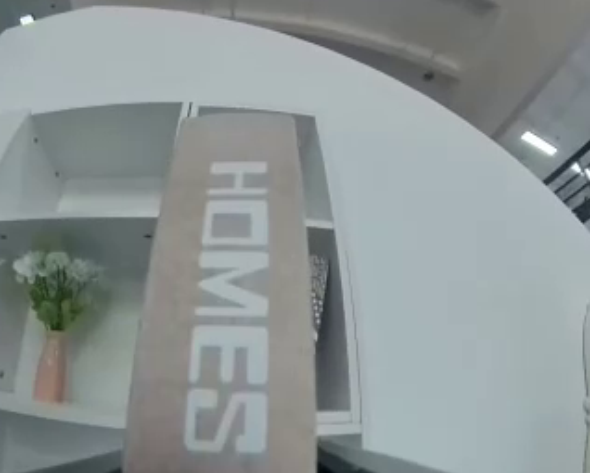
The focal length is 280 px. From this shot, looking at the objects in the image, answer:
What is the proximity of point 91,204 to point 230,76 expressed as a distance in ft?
2.464

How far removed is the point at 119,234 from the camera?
1.435 ft

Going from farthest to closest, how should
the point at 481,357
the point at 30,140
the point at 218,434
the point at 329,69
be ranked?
the point at 329,69, the point at 481,357, the point at 30,140, the point at 218,434

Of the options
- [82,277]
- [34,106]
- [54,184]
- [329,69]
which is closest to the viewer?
[82,277]

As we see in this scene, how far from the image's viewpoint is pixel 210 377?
2.31 inches

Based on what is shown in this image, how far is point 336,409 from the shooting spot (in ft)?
1.152

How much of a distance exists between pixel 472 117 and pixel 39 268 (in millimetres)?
4818

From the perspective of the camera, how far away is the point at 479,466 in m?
0.528

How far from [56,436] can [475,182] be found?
158.5cm

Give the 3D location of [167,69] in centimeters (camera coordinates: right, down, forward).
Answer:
(-47.9, -70.7, 103.9)

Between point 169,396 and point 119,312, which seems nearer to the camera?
point 169,396

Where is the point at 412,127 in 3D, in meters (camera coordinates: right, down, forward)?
(0.499, -0.471, 1.194)

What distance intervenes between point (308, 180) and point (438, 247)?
18.93 inches

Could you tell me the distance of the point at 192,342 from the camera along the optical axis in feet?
0.204

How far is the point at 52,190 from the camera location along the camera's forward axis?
1.981 ft

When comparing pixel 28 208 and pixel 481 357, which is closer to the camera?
pixel 28 208

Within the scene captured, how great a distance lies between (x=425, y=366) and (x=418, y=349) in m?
0.046

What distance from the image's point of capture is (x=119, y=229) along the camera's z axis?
425 millimetres

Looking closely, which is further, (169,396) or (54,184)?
(54,184)

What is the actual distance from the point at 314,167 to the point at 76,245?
19.93 inches

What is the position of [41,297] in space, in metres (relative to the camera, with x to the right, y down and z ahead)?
(-0.440, 0.085, 0.362)

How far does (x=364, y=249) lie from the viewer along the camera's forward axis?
0.765 meters

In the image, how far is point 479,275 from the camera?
0.848 m
